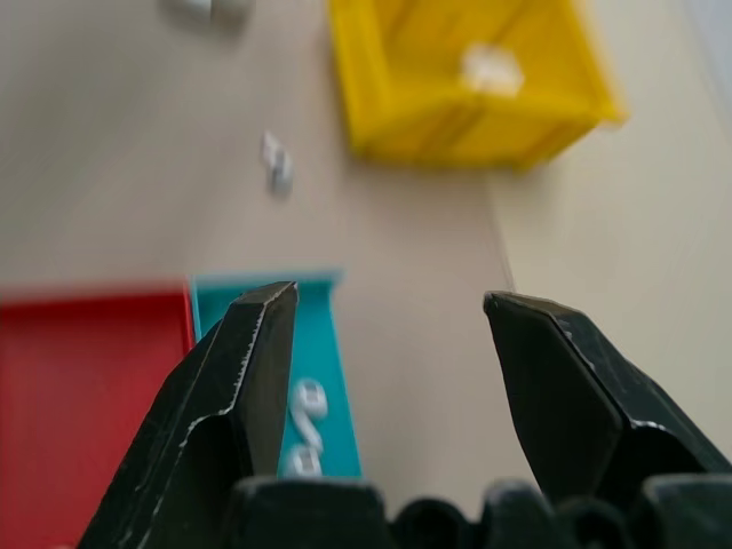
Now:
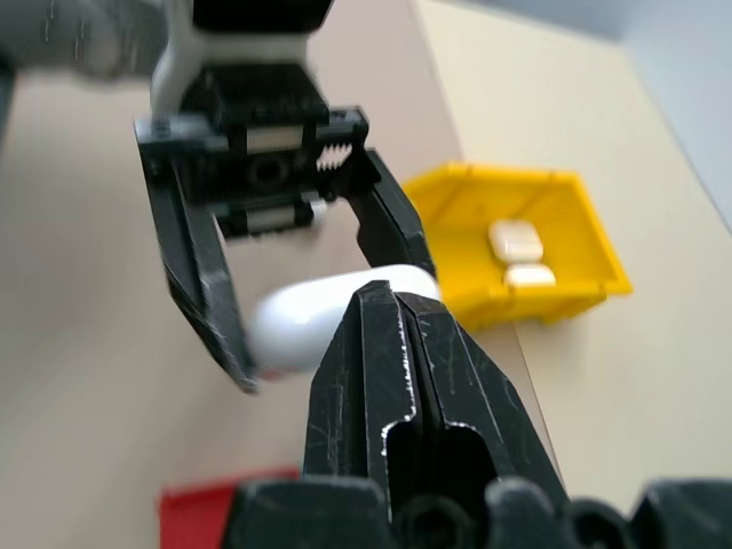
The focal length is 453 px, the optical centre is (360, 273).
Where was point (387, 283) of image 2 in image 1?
moved
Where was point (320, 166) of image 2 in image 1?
out of view
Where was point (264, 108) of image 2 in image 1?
out of view
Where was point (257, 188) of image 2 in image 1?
out of view
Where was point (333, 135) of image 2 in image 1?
out of view
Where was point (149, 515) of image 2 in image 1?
out of view
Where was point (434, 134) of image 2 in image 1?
out of view
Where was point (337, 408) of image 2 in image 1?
on the gripper
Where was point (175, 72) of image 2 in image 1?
out of view
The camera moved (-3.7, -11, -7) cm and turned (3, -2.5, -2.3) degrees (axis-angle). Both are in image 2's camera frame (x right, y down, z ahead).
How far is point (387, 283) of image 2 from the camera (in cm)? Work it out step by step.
In image 1: it moved, so can't triangulate
Depth ~ 9.2 cm
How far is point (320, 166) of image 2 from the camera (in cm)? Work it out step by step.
In image 1: out of view, so can't triangulate
Depth ~ 15.8 cm
